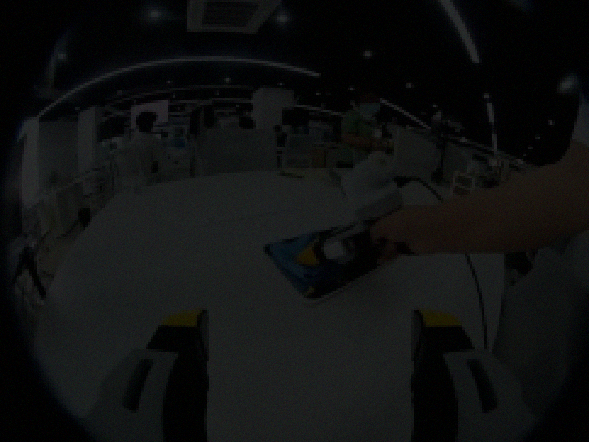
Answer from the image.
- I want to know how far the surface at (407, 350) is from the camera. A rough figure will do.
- Around 0.18 metres.
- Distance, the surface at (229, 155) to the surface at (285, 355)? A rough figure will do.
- Around 1.11 metres.
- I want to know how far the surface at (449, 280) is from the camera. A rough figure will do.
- Around 0.31 metres.
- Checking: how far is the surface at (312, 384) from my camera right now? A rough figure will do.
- Around 0.15 metres.
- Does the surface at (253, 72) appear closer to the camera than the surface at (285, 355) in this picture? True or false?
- False.
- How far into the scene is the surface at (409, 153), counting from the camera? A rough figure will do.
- Around 1.12 metres.
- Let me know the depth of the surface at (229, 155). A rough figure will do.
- Around 1.04 metres.
